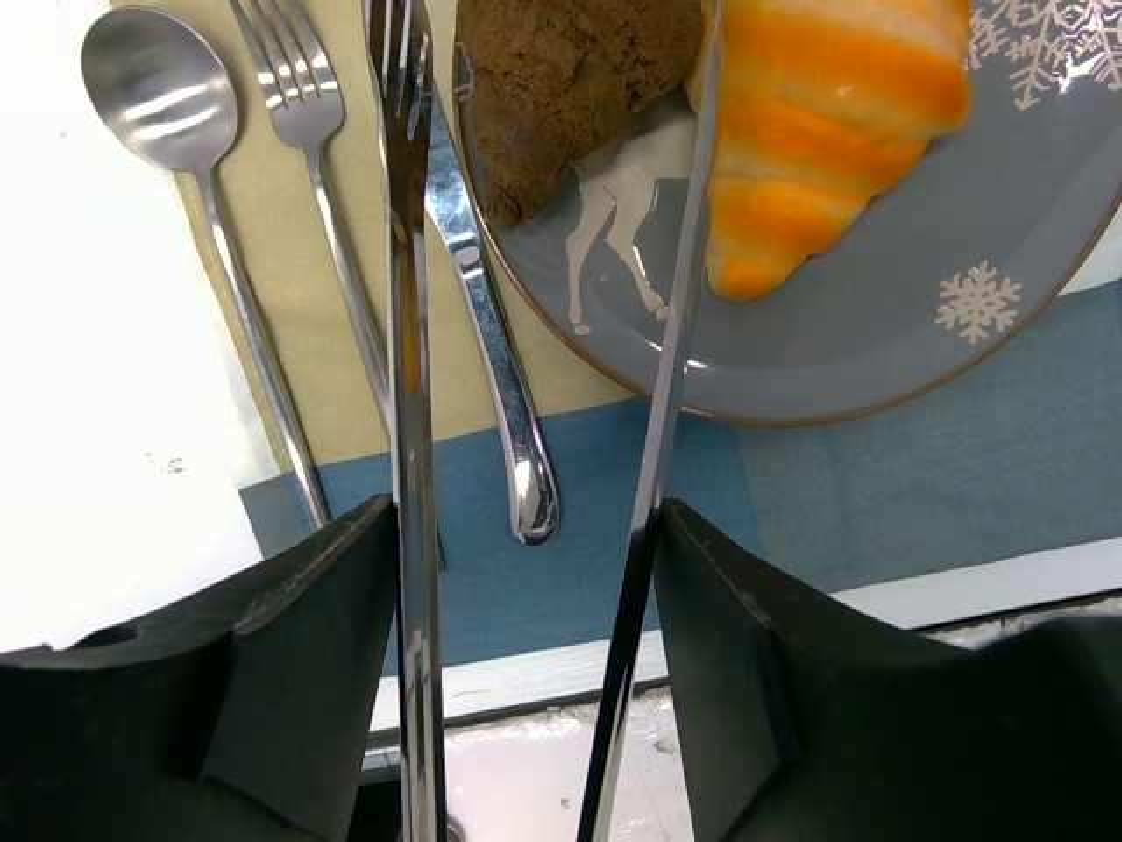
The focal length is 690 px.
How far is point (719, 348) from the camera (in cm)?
24.0
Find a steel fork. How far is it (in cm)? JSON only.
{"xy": [298, 69], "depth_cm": 23.3}
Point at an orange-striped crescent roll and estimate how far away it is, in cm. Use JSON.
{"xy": [823, 123], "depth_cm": 18.5}
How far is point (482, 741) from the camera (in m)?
0.301
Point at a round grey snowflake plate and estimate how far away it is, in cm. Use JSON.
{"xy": [912, 335], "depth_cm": 23.2}
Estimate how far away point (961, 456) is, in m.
0.252
